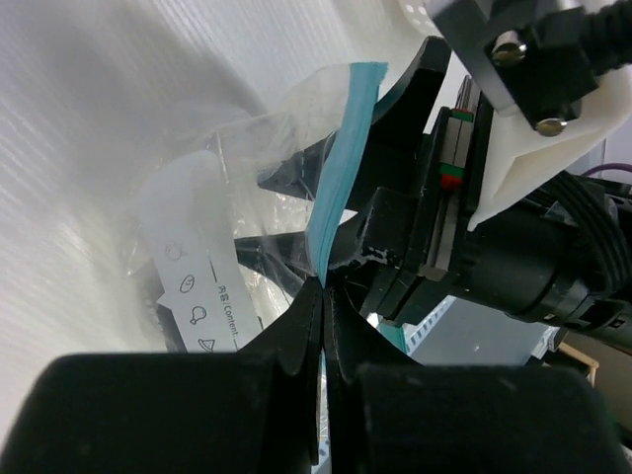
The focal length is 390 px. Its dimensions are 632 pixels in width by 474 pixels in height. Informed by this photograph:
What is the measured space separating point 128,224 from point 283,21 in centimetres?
14.4

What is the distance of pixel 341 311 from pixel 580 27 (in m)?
0.080

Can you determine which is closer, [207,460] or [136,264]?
[207,460]

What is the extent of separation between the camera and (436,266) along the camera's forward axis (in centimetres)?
10.8

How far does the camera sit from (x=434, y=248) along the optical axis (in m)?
0.111

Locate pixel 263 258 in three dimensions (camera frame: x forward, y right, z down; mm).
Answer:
(183, -27, 10)

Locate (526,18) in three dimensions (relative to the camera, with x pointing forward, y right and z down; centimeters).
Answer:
(6.9, 3.7, -4.0)

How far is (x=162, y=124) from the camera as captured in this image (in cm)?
19.8

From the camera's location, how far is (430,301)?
0.141 meters

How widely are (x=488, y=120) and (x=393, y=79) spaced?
0.184m

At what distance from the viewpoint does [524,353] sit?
0.730 meters

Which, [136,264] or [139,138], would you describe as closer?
[139,138]

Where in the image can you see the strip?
[335,188]

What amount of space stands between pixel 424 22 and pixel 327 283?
0.216 m

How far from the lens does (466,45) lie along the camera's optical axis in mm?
76

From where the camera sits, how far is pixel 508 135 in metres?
0.102

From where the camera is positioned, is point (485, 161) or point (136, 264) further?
point (136, 264)

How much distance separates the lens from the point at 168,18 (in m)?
0.183
